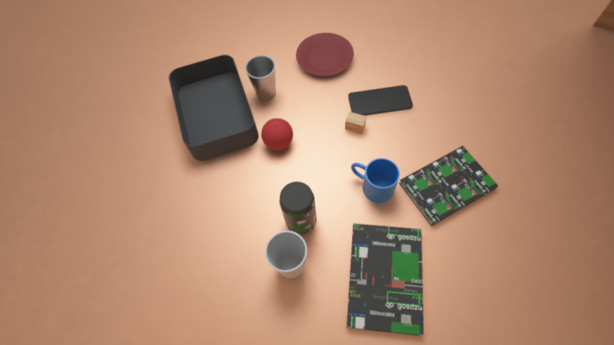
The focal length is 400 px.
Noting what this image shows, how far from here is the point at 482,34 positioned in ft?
3.67

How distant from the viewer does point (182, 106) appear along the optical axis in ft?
3.46

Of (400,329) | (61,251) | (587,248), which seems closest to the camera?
(400,329)

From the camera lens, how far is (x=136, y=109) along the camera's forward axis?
1065mm

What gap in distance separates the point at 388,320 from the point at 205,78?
2.535ft

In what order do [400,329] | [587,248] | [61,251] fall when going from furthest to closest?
[61,251] → [587,248] → [400,329]

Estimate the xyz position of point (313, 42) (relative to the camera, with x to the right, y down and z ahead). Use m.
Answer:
(0.019, -0.369, 1.126)

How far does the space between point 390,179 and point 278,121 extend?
29.4 cm

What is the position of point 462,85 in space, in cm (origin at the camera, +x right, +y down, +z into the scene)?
(40.7, -22.7, 103.8)

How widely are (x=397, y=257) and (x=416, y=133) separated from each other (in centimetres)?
32.5

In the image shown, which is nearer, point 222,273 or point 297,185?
point 297,185

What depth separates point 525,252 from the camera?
0.83m

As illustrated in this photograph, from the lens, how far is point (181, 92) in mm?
1080

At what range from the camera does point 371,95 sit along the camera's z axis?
103.0cm

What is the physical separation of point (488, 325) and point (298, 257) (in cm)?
39.6

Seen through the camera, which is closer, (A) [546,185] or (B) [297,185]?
(B) [297,185]

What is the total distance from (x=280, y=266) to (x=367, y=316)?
204mm

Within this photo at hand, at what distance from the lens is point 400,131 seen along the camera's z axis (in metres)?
0.98

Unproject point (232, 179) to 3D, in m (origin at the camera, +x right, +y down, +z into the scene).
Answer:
(-0.180, 0.016, 0.950)

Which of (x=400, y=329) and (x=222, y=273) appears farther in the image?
(x=222, y=273)

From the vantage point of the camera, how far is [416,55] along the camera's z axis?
109.6cm

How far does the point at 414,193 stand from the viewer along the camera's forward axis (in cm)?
88.6

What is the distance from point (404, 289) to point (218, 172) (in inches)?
19.73
